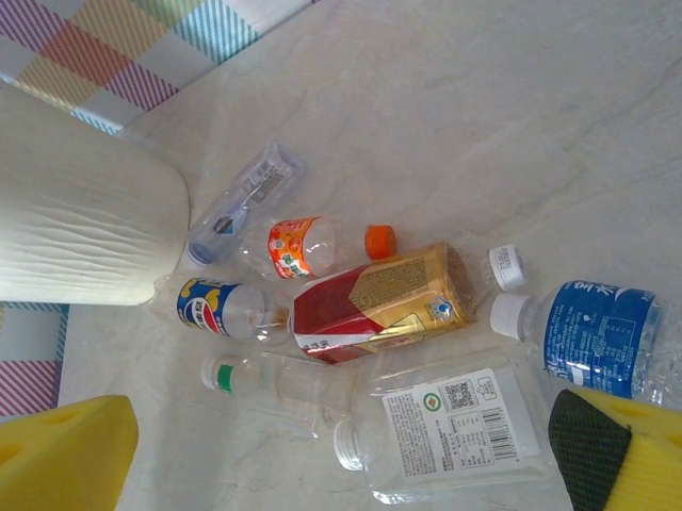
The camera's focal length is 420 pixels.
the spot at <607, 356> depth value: 23 cm
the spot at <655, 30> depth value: 30 cm
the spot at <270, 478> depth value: 41 cm
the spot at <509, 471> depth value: 25 cm
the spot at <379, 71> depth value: 44 cm
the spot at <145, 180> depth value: 53 cm
